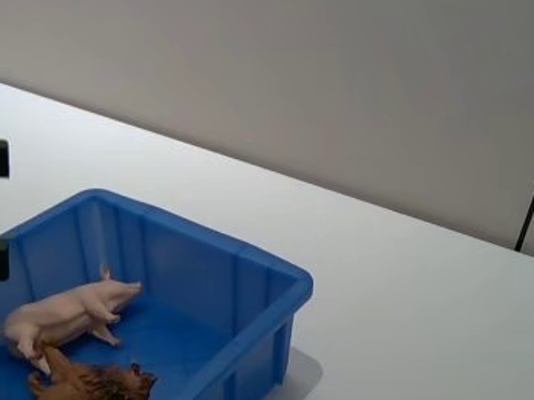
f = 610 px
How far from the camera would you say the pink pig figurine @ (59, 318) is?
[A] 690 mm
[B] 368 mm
B
